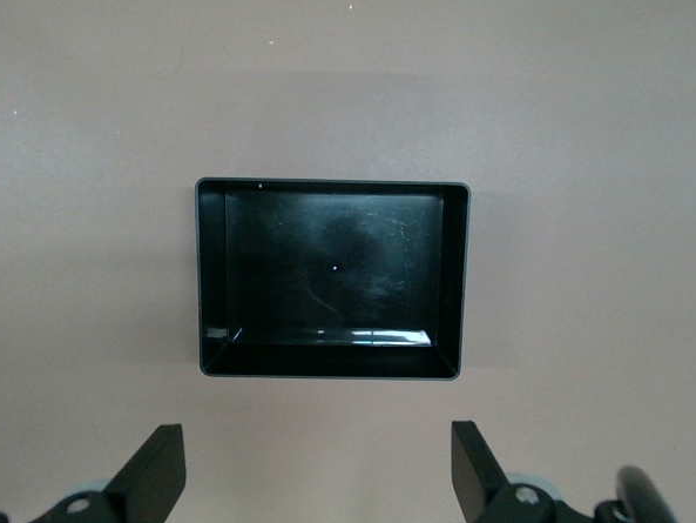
(1) How much is the distance from pixel x=353, y=155 to pixel x=135, y=171? (Unit: mm)
Solution: 300 millimeters
(2) How far away from the viewer does pixel x=312, y=133 sit? (Unit: mm)
Solution: 614 millimeters
(3) How far does pixel x=521, y=379 lie from the point of view of this shot? (Unit: mm)
Solution: 662 millimeters
(4) Find the distance between pixel x=291, y=86 and the camera. (Unit: mm)
Solution: 605 millimeters
(5) If I'm looking through this camera, how far away is pixel x=526, y=65? (Unit: mm)
Solution: 599 millimeters
(6) Estimate how far from the lens pixel x=135, y=171 is. (Unit: mm)
Solution: 621 millimeters
(7) Is pixel x=372, y=236 nearer than 1000 millimeters to the camera or not? True or false?
Solution: true
